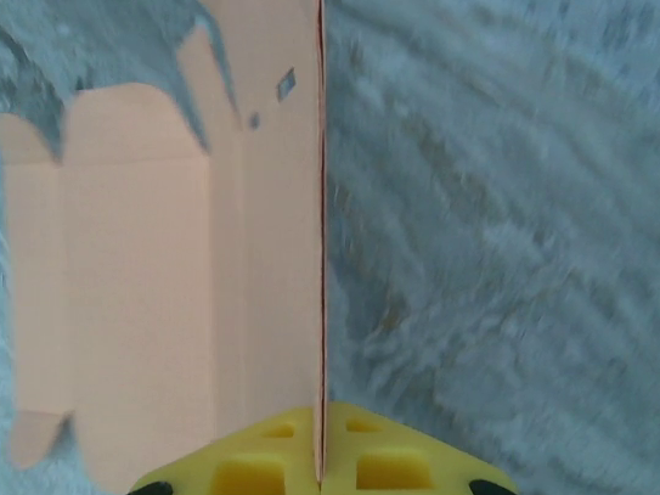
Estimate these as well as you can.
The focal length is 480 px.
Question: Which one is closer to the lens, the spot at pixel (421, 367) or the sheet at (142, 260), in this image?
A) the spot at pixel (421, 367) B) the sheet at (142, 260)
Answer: B

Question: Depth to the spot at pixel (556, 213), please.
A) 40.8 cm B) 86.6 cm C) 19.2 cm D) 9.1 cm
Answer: A

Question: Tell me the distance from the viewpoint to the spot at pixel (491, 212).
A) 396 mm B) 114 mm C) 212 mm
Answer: A

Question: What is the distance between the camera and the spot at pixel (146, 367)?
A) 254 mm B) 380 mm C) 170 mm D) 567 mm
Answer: A

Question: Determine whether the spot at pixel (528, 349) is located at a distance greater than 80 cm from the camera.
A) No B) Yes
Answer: A

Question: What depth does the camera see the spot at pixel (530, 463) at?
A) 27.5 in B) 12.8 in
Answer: B

